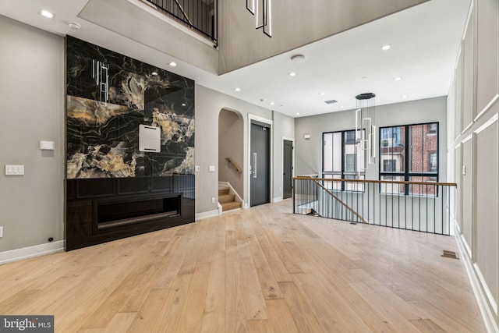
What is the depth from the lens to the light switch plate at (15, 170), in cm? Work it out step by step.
Edges: (4, 170), (24, 170)
Actual size across the view ≈ 25.6 cm
Size in the image = 24 − 4 = 20 px
Focal length ≈ 230 px
Distance from the camera = focal length × actual size ÷ size in the image = 230 × 25.6 ÷ 20 = 294.4 cm
